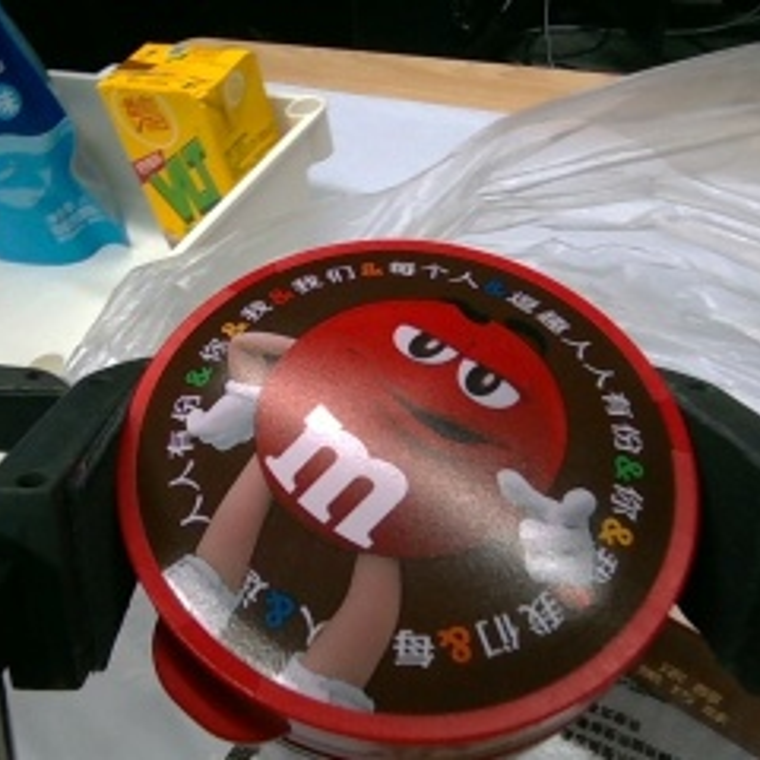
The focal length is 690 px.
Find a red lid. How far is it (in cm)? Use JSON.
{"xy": [410, 489], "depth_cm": 7.9}
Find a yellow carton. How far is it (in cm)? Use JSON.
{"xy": [182, 93], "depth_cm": 28.7}
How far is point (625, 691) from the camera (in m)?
0.21
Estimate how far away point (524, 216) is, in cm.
23.4
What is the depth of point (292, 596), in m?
0.07
